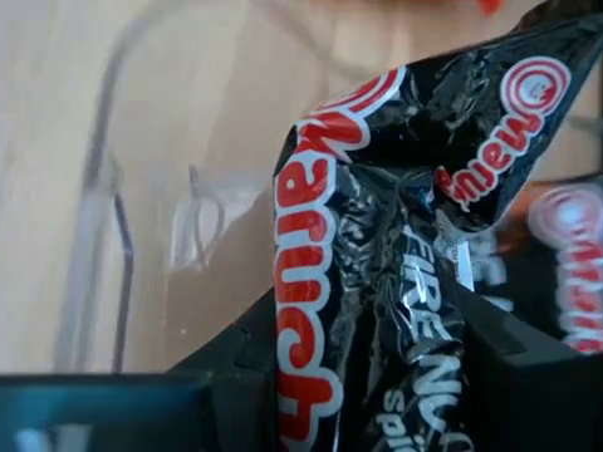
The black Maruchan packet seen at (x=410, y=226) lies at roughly 7.4 cm from the camera.
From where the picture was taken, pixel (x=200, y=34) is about 19.3 cm away.
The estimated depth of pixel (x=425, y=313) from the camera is 6.9 cm.
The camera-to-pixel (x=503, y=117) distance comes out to 7.9 cm.
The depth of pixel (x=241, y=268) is 18.0 cm.
